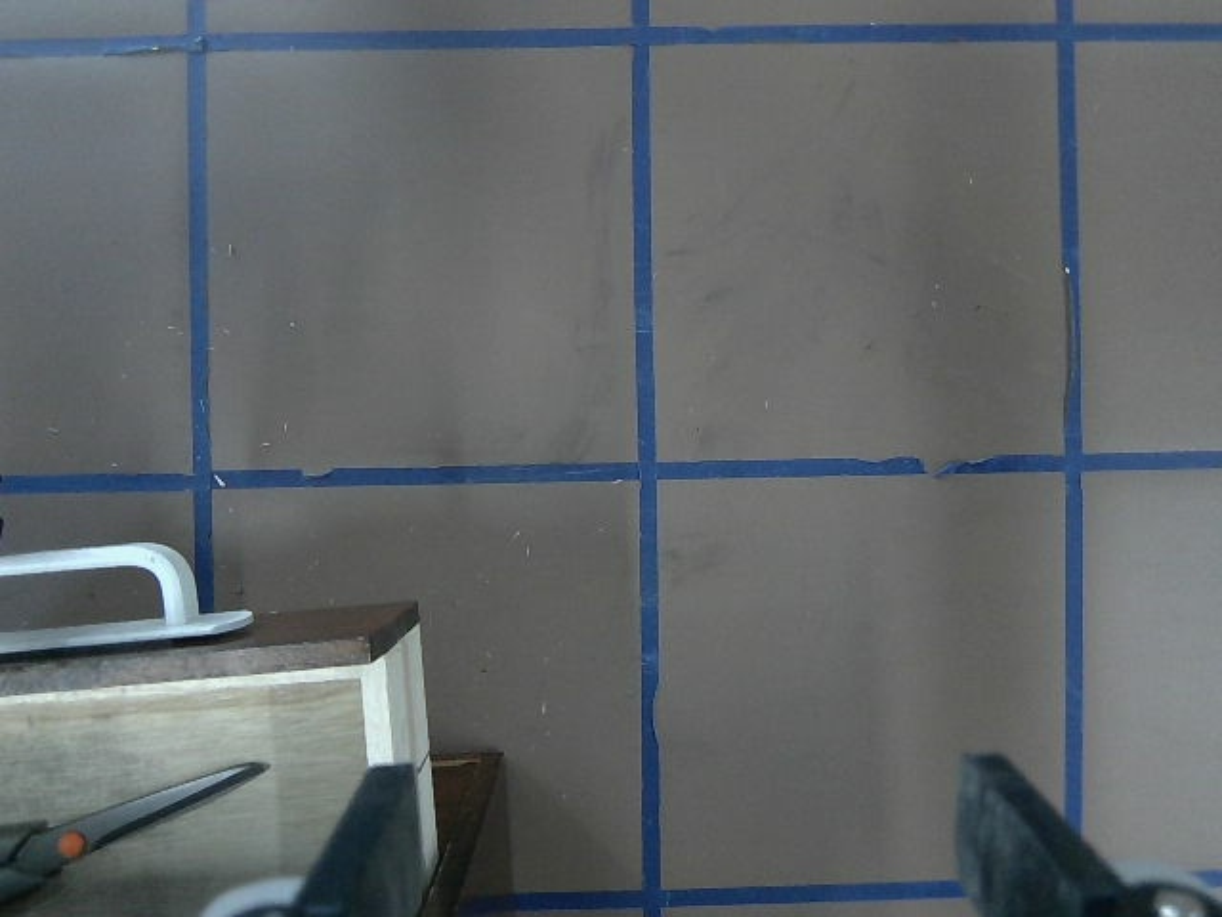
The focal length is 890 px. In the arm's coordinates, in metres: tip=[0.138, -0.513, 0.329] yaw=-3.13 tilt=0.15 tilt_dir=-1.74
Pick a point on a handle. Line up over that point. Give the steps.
Handle: at (163, 562)
Spot straight below the gripper: (627, 594)
Error right in the picture ≈ -0.199 m
Error up in the picture ≈ 0.030 m
Picture right, in the arm's axes = (cos(yaw), sin(yaw)) = (cos(-3.13), sin(-3.13)) = (-1.000, -0.012)
Picture up, in the arm's axes = (-sin(yaw), cos(yaw)) = (0.012, -1.000)
Move = error right * picture right + error up * picture up = -0.199 * (-1.000, -0.012) + 0.030 * (0.012, -1.000) = (0.199, -0.028) m
Goal = tip + move = (0.138, -0.513) + (0.199, -0.028) = (0.337, -0.541) m
Length of the move = sqrt(0.199^2 + (-0.028)^2) = 0.201 m
Already lined up (within 0.02 m)? 0.201 >= 0.02, so no
